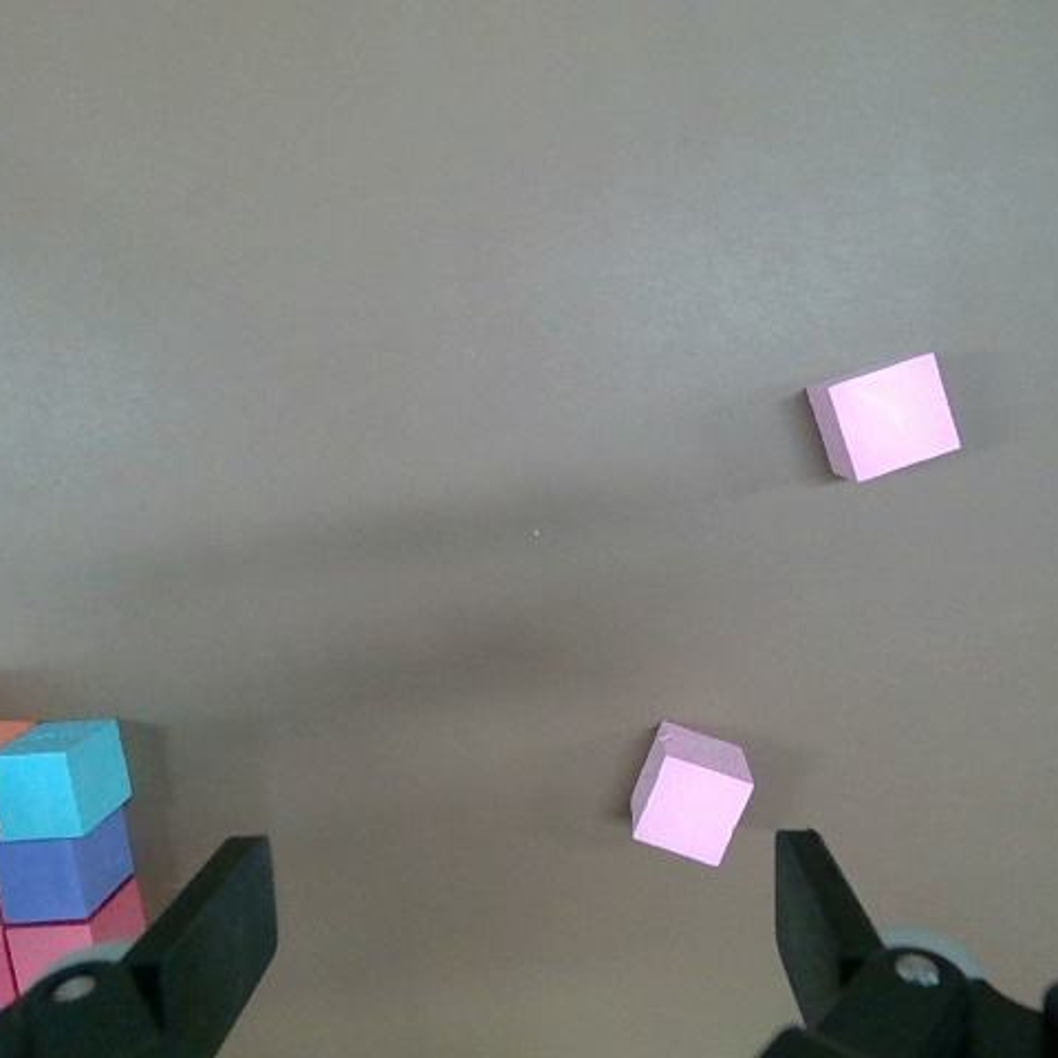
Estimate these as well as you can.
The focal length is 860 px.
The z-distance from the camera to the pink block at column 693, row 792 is 53.6 cm.
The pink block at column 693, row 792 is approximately 6.7 cm in width.
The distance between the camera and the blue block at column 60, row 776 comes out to 55.8 cm.
